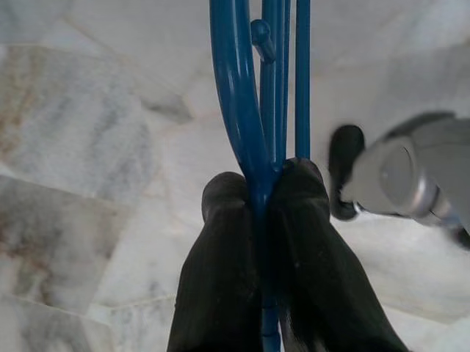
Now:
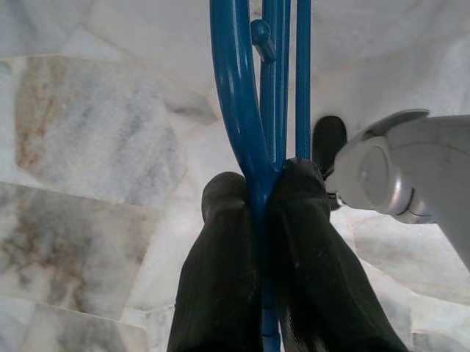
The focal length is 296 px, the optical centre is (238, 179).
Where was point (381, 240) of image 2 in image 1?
hidden
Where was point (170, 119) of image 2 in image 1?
[145, 117]
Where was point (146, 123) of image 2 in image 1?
[121, 119]
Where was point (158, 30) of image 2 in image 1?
[137, 27]
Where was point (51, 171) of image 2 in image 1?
[24, 161]
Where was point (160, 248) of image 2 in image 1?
[129, 245]
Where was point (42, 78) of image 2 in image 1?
[21, 67]
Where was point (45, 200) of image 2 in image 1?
[17, 190]
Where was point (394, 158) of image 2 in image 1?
moved
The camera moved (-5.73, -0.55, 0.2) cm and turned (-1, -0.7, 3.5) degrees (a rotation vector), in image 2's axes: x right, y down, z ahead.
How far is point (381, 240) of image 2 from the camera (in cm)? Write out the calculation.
In image 1: hidden, so can't triangulate
Depth by eye ≈ 62.6 cm
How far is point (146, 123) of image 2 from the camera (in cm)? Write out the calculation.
In image 1: (121, 119)
Lens distortion: small
With the camera's turn undone = (121, 119) rotated by (1, 0.7, -3.5) degrees = (121, 121)
Disparity in x = 121 − 146 = -25 px
Pixels from centre = 121 − 238 = -117 px
Depth = (focal length × move right − pixels from centre × move ahead) / disparity = (296 × (-5.73) − (-117) × 0.2) / (-25) = (-1696.08 − (-23.4)) / (-25) = -1672.68 / (-25) = 66.9 cm
